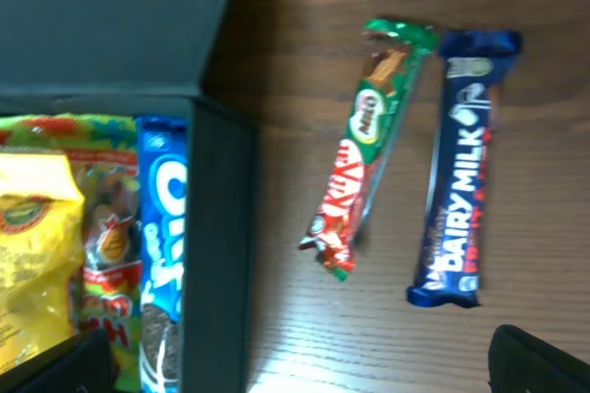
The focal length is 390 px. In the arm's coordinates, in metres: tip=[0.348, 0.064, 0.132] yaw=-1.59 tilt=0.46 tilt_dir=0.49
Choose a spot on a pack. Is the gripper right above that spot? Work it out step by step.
Pack: pixel (160, 299)
Going straight down, the gripper lands at: (349, 271)
Error right in the picture ~ -0.107 m
Error up in the picture ~ -0.019 m
Picture right, in the arm's axes = (cos(yaw), sin(yaw)) = (cos(-1.59), sin(-1.59)) = (-0.019, -1.000)
Picture up, in the arm's axes = (-sin(yaw), cos(yaw)) = (1.000, -0.019)
Move = error right * picture right + error up * picture up = -0.107 * (-0.019, -1.000) + (-0.019) * (1.000, -0.019) = (-0.017, 0.107) m
Goal = tip + move = (0.348, 0.064) + (-0.017, 0.107) = (0.331, 0.171) m
Distance to move = sqrt((-0.017)**2 + 0.107**2) = 0.108 m
Lined up (within 0.02 m)? 0.108 >= 0.02, so no
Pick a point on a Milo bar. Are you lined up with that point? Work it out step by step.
Milo bar: pixel (362, 152)
Going straight down, the gripper lands at: (349, 271)
Error right in the picture ~ 0.006 m
Error up in the picture ~ 0.065 m
Picture right, in the arm's axes = (cos(yaw), sin(yaw)) = (cos(-1.59), sin(-1.59)) = (-0.019, -1.000)
Picture up, in the arm's axes = (-sin(yaw), cos(yaw)) = (1.000, -0.019)
Move = error right * picture right + error up * picture up = 0.006 * (-0.019, -1.000) + 0.065 * (1.000, -0.019) = (0.065, -0.007) m
Goal = tip + move = (0.348, 0.064) + (0.065, -0.007) = (0.413, 0.057) m
Distance to move = sqrt(0.065**2 + (-0.007)**2) = 0.065 m
Lined up (within 0.02 m)? 0.065 >= 0.02, so no
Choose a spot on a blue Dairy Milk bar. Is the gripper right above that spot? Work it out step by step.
Blue Dairy Milk bar: pixel (458, 168)
Going straight down, the gripper lands at: (349, 271)
Error right in the picture ~ 0.054 m
Error up in the picture ~ 0.056 m
Picture right, in the arm's axes = (cos(yaw), sin(yaw)) = (cos(-1.59), sin(-1.59)) = (-0.019, -1.000)
Picture up, in the arm's axes = (-sin(yaw), cos(yaw)) = (1.000, -0.019)
Move = error right * picture right + error up * picture up = 0.054 * (-0.019, -1.000) + 0.056 * (1.000, -0.019) = (0.055, -0.055) m
Goal = tip + move = (0.348, 0.064) + (0.055, -0.055) = (0.403, 0.009) m
Distance to move = sqrt(0.055**2 + (-0.055)**2) = 0.078 m
Lined up (within 0.02 m)? 0.078 >= 0.02, so no
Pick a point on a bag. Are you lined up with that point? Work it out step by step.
Bag: pixel (6, 228)
Going straight down, the gripper lands at: (349, 271)
Error right in the picture ~ -0.177 m
Error up in the picture ~ 0.023 m
Picture right, in the arm's axes = (cos(yaw), sin(yaw)) = (cos(-1.59), sin(-1.59)) = (-0.019, -1.000)
Picture up, in the arm's axes = (-sin(yaw), cos(yaw)) = (1.000, -0.019)
Move = error right * picture right + error up * picture up = -0.177 * (-0.019, -1.000) + 0.023 * (1.000, -0.019) = (0.026, 0.177) m
Goal = tip + move = (0.348, 0.064) + (0.026, 0.177) = (0.374, 0.241) m
Distance to move = sqrt(0.026**2 + 0.177**2) = 0.179 m
Lined up (within 0.02 m)? 0.179 >= 0.02, so no
